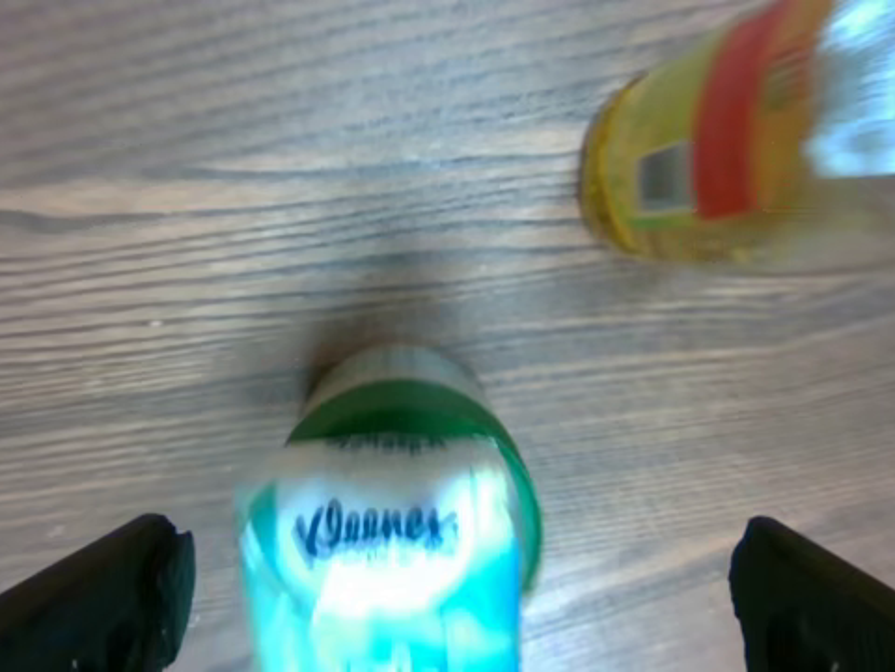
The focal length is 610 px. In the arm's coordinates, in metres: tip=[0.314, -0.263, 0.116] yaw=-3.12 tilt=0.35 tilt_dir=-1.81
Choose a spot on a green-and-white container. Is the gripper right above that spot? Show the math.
Green-and-white container: at (388, 512)
Spot straight below the gripper: (429, 515)
Error right in the image ≈ -0.007 m
Error up in the image ≈ 0.000 m
Image right, in the arm's axes = (cos(yaw), sin(yaw)) = (cos(-3.12), sin(-3.12)) = (-1.000, -0.022)
Image up, in the arm's axes = (-sin(yaw), cos(yaw)) = (0.022, -1.000)
Move = error right × image right + error up × image up = -0.007 × (-1.000, -0.022) + 0.000 × (0.022, -1.000) = (0.007, 0.000) m
Goal = tip + move = (0.314, -0.263) + (0.007, 0.000) = (0.321, -0.263) m
Length of the move = √(0.007² + 0.000²) = 0.007 m
Lined up (within 0.02 m)? 0.007 < 0.02, so yes
